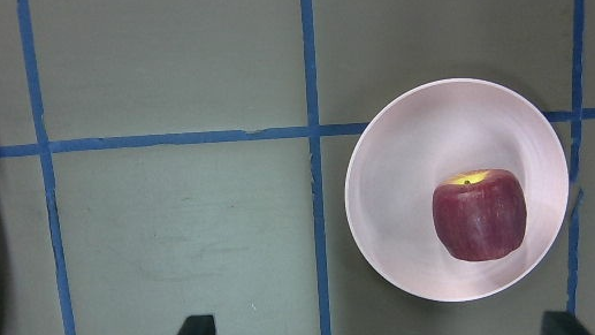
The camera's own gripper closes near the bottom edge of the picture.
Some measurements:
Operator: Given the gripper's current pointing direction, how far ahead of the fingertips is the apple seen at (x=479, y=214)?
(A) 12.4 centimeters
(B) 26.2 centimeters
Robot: (B) 26.2 centimeters
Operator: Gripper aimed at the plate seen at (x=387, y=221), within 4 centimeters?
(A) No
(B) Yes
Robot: (A) No
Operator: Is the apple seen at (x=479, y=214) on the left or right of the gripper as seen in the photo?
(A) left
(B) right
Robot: (B) right
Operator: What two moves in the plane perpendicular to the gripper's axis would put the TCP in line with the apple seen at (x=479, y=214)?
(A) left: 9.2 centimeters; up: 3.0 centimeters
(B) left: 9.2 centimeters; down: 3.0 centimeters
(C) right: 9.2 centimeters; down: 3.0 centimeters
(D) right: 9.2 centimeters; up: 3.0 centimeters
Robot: (C) right: 9.2 centimeters; down: 3.0 centimeters
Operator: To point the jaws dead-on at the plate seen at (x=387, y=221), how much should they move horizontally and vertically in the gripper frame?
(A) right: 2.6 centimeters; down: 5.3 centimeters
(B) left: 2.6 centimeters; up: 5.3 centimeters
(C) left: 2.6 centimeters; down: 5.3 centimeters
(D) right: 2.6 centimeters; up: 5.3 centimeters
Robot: (A) right: 2.6 centimeters; down: 5.3 centimeters
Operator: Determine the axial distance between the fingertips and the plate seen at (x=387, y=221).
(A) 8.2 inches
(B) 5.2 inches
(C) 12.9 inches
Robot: (C) 12.9 inches
